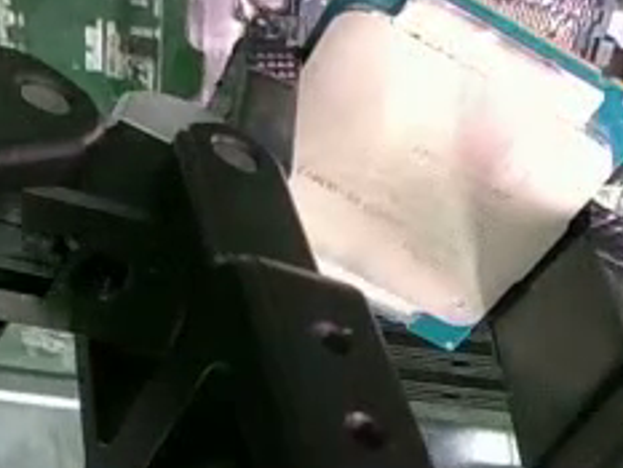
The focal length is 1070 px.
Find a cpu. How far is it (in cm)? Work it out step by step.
Position in the image: (455, 145)
Endpoints: (300, 78), (559, 232)
Apparent size = √((559 − 300)² + (232 − 78)²) = 301 px
True size ≈ 4.1 cm
Depth = focal length × true size / apparent size = 1070 × 4.1 / 301 = 14.6 cm
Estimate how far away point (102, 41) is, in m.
0.206
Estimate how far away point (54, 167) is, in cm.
9.9
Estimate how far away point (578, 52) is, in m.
0.199
